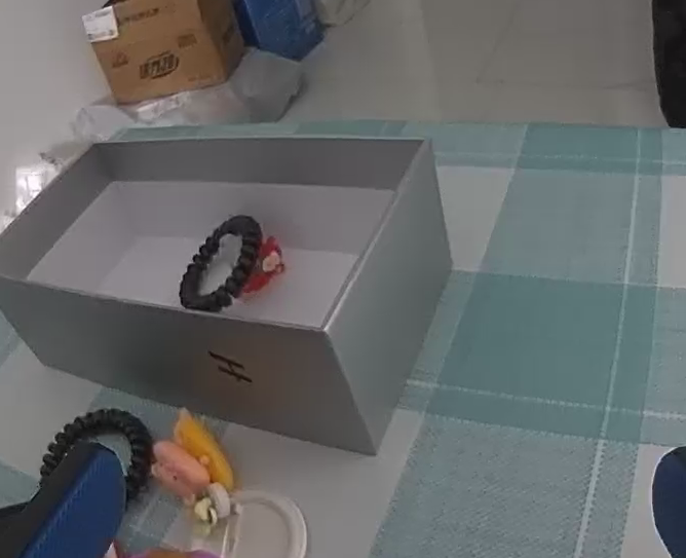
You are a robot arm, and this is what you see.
Which is farther away in this picture, the point at (536, 151) or the point at (658, 209)?
Answer:
the point at (536, 151)
Which is farther away in this picture, the point at (553, 439) or the point at (647, 118)?
Answer:
the point at (647, 118)
Which is farther away in this picture, the point at (40, 471) or the point at (256, 119)?
Answer:
the point at (256, 119)
Check: the point at (644, 342) nearer than 40 centimeters to camera?
Answer:
yes
Distance of the point at (40, 471) relative to the point at (256, 119)?
Answer:
~107.2 centimeters
